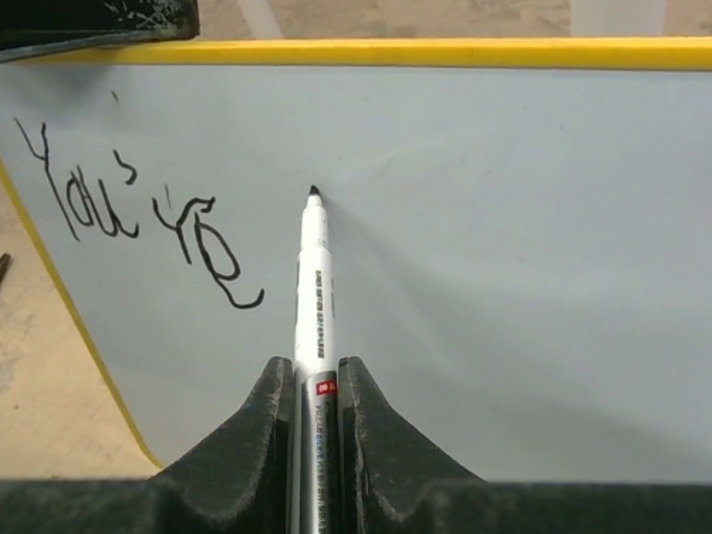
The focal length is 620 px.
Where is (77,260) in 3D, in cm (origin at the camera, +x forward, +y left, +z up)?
(29.3, 13.5, 0.3)

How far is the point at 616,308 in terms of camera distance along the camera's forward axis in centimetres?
18.2

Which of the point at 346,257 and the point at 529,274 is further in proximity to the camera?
the point at 346,257

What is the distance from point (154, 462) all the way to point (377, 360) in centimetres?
22.6

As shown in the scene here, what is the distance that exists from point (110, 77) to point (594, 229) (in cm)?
16.7

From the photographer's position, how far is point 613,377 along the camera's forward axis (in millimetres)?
196

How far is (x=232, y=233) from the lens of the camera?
0.234m

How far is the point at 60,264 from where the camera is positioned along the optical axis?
0.993 feet

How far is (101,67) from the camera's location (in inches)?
8.45

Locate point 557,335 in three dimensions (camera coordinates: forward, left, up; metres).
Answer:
(0.196, -0.063, -0.022)

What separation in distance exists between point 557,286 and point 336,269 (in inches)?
2.98

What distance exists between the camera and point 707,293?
0.168 meters

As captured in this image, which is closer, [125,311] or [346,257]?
[346,257]

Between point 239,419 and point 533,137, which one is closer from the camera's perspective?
point 239,419

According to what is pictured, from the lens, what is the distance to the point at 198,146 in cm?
21.7

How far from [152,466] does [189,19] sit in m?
0.330

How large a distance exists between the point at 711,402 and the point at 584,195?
0.077 metres

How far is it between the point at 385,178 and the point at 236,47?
60mm

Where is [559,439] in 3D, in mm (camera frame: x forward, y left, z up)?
(221, -72, -62)

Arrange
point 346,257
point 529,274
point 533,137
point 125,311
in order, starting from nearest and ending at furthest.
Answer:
1. point 533,137
2. point 529,274
3. point 346,257
4. point 125,311

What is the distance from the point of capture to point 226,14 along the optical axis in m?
0.758

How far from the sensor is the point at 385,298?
8.61 inches

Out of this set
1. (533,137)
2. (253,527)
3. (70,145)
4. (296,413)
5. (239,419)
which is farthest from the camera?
(70,145)
